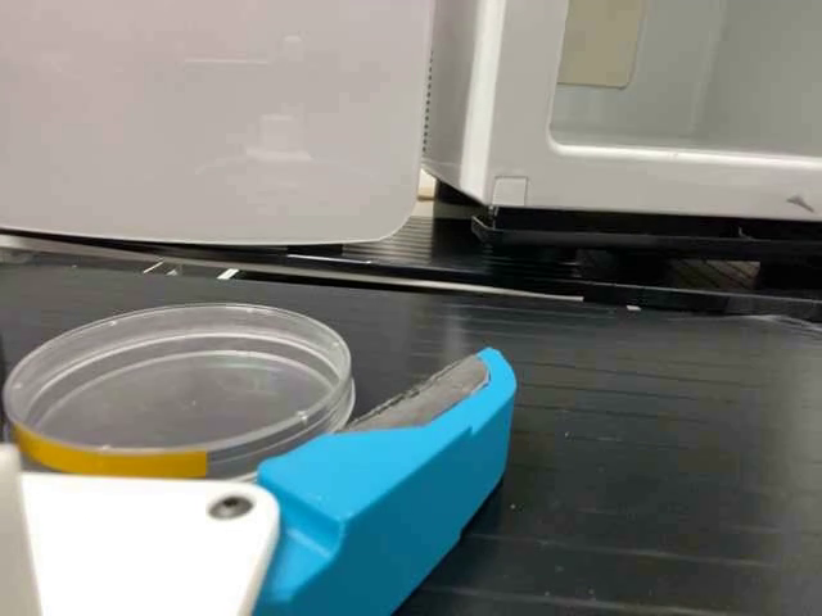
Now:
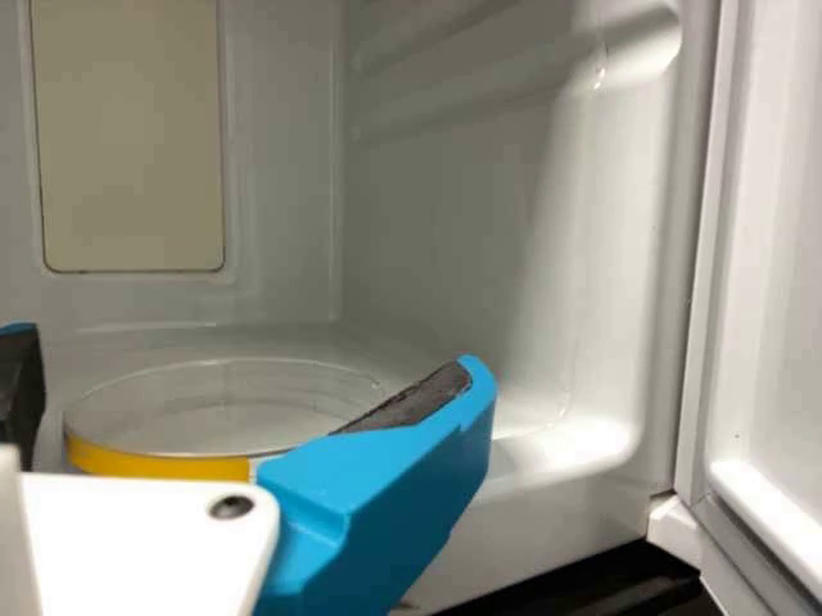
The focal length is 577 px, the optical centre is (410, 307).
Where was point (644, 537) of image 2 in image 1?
out of view
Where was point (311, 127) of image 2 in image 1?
out of view
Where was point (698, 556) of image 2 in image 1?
out of view
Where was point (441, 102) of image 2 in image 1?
out of view
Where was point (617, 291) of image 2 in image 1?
out of view
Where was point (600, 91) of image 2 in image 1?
out of view
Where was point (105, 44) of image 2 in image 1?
out of view
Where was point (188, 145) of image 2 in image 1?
out of view
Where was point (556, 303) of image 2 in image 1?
out of view
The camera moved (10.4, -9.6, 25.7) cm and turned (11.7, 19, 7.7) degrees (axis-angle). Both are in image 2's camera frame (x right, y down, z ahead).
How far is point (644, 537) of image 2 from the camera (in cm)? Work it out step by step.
Same point in image 1: out of view, so can't triangulate
Depth by eye ≈ 20.5 cm
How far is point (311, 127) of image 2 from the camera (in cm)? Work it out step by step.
Same point in image 1: out of view, so can't triangulate
Depth by eye ≈ 36.7 cm
